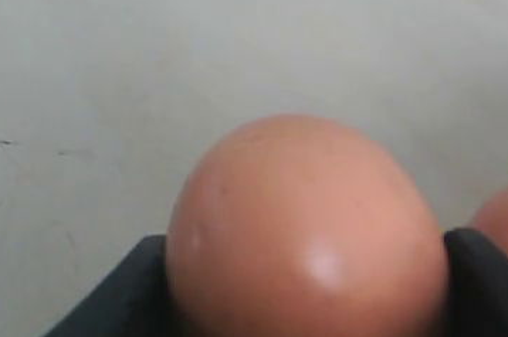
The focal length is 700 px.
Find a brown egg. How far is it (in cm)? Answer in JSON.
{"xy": [307, 259], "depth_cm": 9.0}
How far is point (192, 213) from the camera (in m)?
0.099
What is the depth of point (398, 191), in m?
0.101
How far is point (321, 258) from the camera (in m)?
0.091
